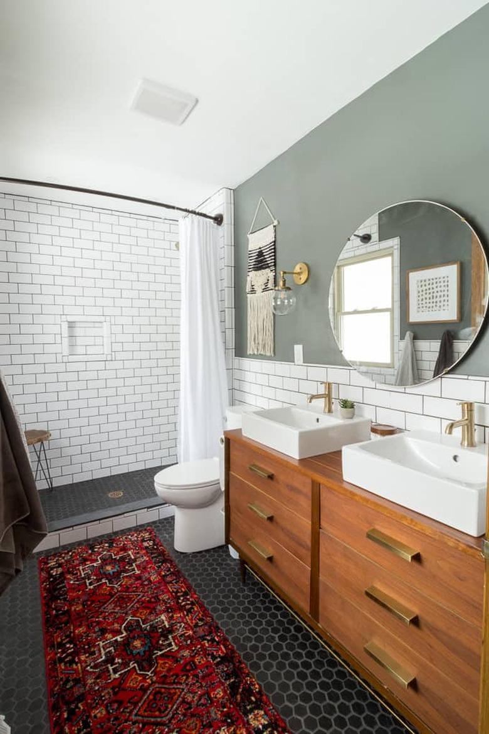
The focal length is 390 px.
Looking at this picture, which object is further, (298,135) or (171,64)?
(298,135)

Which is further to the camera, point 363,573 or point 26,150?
point 26,150

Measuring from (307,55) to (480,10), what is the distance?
0.66 meters

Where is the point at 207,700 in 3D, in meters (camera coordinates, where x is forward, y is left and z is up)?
(1.47, 0.14, -1.26)

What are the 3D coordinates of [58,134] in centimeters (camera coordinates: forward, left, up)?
(234, 111, 139)

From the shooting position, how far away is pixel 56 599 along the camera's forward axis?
6.77 ft

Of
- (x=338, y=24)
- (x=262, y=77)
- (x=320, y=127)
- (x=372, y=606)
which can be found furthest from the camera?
(x=320, y=127)

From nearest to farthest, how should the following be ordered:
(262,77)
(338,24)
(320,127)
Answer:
(338,24) → (262,77) → (320,127)

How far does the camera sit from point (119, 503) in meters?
3.05

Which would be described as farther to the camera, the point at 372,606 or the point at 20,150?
the point at 20,150

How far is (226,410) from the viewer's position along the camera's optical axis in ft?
9.80

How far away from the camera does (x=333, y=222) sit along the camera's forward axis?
2.17 meters

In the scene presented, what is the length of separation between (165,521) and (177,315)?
1972mm

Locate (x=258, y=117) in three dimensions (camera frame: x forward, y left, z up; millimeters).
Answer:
(2166, -78, 1382)

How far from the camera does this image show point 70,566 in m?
2.36

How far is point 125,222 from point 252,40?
2.31 m

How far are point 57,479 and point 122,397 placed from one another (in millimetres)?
889

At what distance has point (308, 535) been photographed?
1581 mm

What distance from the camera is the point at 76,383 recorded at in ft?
11.4

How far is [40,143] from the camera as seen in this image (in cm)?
245

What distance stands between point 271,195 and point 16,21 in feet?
5.24

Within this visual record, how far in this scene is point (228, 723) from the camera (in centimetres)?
139

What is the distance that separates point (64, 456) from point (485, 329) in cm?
331
